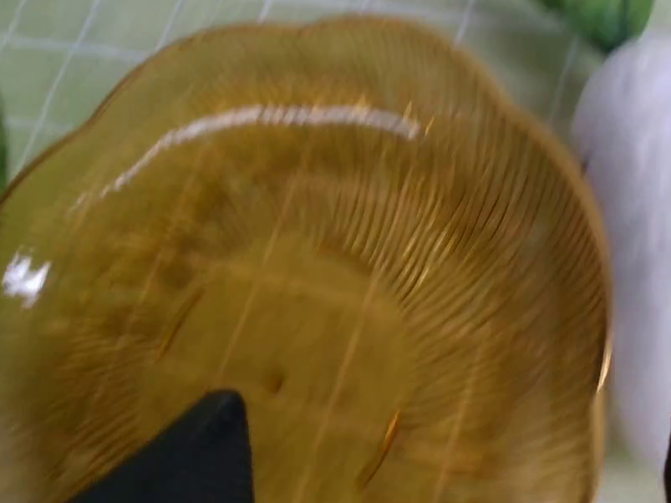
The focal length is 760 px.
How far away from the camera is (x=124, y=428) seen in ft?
0.980

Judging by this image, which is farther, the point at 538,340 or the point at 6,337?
the point at 6,337

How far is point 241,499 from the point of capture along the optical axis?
0.117 m

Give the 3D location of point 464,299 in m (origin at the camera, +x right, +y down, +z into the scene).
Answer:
(0.045, 0.017, 0.264)

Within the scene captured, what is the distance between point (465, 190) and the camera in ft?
0.896

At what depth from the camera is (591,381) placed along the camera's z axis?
21.5 cm

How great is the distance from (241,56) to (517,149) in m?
0.111

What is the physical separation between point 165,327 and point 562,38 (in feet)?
0.624

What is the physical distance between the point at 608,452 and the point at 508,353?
0.044 metres

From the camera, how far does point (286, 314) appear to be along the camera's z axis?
0.291 m

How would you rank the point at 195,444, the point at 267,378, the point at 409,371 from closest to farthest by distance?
the point at 195,444 < the point at 409,371 < the point at 267,378

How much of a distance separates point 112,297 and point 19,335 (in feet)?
0.115

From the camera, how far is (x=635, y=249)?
0.689 feet

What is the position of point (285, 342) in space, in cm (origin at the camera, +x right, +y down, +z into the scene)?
(-1.8, 3.4, 28.7)

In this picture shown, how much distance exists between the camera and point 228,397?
0.114 m

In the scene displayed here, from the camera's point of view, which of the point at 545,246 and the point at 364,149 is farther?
the point at 364,149

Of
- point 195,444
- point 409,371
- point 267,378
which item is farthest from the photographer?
point 267,378

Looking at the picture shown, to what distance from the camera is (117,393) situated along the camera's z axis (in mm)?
303

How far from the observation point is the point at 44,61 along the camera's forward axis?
38.5cm

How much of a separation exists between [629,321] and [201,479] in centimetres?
14.6

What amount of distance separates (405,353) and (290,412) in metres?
0.047

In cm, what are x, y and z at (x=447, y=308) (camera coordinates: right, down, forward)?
(3.9, 2.0, 26.6)

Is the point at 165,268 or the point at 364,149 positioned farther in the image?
the point at 165,268
